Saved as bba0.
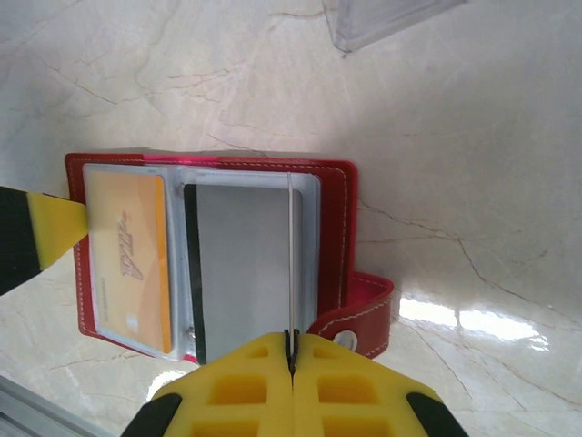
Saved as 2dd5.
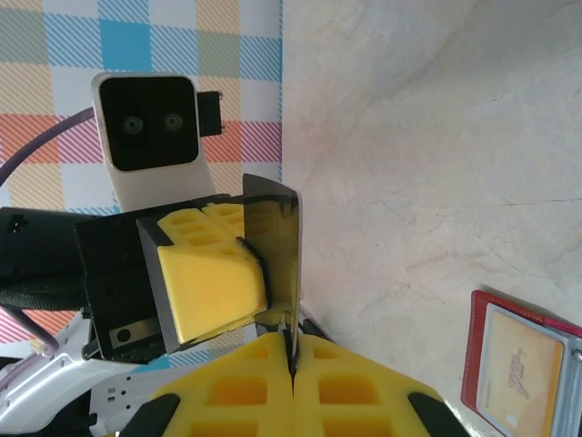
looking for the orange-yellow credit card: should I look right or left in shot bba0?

Left

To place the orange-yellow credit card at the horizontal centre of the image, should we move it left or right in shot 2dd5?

Left

